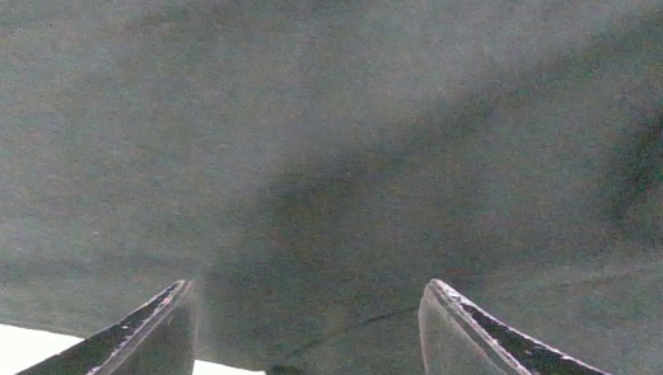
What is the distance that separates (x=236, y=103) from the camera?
16.2 cm

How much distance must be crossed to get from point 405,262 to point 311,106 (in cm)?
5.5

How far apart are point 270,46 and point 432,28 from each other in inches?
1.85

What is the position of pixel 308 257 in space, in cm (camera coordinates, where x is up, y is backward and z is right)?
(-2.1, -16.5, -0.7)

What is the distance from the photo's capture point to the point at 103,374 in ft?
0.267

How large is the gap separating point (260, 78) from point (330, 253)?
2.19 inches

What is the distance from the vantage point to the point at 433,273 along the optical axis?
0.169 meters

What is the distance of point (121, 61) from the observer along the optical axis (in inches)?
6.29

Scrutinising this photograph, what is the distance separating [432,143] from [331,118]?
31 millimetres

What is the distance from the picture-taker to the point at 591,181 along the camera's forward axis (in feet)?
0.553

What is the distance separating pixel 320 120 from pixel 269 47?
25 mm

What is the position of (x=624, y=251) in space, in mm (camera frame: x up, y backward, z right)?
(-20, -175, 93)

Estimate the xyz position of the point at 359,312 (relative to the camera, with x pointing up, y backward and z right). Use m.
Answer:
(-0.039, -0.171, 0.009)

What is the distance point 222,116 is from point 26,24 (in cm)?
6.2

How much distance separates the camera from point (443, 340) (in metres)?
0.118

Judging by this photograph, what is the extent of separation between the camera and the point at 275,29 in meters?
0.162

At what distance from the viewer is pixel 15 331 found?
0.528ft

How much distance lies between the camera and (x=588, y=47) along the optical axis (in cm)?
16.6
